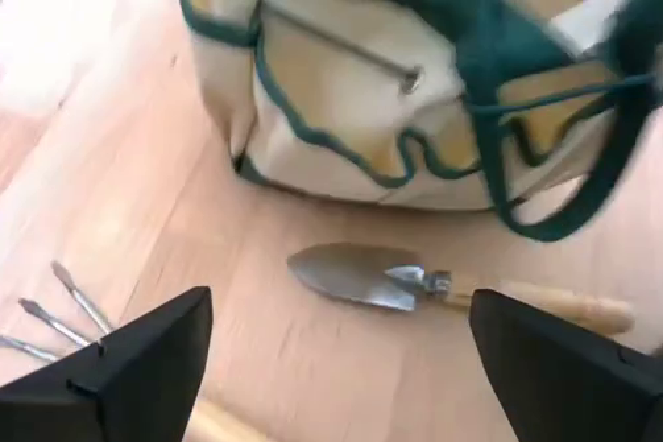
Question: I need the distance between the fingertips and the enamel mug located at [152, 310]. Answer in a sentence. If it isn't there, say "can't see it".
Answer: can't see it

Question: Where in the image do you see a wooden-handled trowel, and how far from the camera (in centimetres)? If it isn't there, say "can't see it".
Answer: [440, 285], 21.6 centimeters

